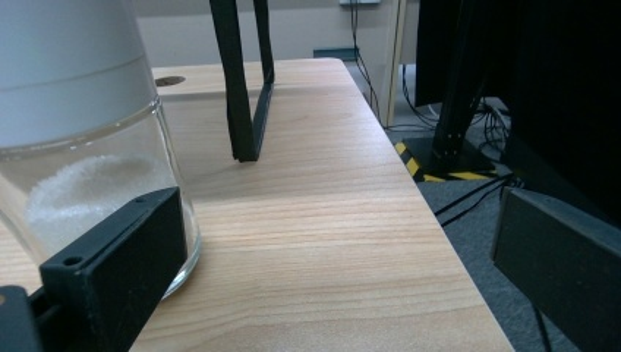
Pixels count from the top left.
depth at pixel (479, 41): 44.6 in
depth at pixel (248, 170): 10.5 in
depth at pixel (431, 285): 6.4 in
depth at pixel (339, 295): 6.3 in
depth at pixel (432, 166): 51.5 in
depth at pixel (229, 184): 9.9 in
